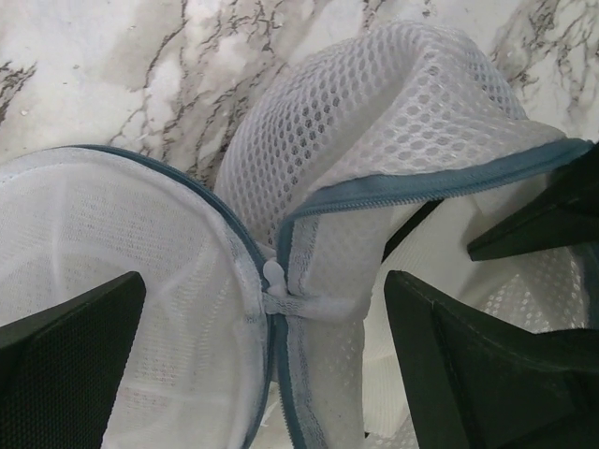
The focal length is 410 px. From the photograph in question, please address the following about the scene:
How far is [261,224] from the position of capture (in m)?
0.158

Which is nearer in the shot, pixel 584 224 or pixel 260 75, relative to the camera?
pixel 584 224

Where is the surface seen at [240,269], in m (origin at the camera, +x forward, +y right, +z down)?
(0.149, -0.022, 0.017)

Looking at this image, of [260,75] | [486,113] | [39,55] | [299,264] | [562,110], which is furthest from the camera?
[562,110]

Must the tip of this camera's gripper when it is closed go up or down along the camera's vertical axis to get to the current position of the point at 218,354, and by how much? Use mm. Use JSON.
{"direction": "down", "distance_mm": 31}

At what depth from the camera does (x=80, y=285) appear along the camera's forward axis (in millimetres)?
156

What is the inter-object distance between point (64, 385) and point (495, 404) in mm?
92

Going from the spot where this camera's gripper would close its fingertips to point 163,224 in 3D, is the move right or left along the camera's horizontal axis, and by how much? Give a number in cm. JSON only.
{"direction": "left", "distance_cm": 3.9}

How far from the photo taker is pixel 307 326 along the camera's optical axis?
5.56 inches

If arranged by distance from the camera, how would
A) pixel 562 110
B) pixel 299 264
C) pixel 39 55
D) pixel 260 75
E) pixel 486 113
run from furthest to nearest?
pixel 562 110 > pixel 260 75 > pixel 39 55 > pixel 299 264 > pixel 486 113

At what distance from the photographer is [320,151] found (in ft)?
0.460

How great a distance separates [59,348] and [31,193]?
0.313 ft

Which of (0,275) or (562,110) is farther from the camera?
(562,110)

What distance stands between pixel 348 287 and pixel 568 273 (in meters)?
0.105

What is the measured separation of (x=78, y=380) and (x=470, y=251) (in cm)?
15.8

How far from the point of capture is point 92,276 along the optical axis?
6.15 inches

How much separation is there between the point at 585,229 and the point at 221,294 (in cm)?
14.0

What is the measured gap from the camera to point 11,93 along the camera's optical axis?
168 millimetres

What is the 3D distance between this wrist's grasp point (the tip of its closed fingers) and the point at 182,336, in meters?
0.042

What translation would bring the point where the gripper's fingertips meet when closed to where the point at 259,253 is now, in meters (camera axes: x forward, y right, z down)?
(0.004, -0.002, -0.009)

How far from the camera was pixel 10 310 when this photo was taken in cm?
15.6

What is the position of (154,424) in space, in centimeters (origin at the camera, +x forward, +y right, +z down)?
(16.3, -6.0, 8.2)

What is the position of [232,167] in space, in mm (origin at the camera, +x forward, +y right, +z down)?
(172, -29, -24)

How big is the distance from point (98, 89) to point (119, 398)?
13.4 centimetres

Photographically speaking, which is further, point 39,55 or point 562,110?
point 562,110

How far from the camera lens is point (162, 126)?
190mm

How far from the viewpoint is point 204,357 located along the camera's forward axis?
15.8cm
